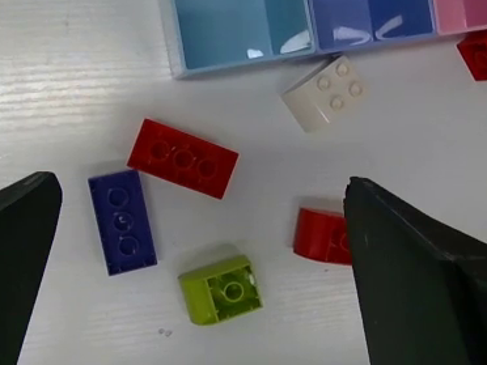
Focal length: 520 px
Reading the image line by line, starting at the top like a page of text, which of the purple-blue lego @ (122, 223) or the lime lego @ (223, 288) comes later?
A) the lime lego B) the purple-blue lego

A

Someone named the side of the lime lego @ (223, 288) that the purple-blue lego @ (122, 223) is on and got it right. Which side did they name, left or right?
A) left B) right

A

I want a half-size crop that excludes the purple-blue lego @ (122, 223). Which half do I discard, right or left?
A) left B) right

A

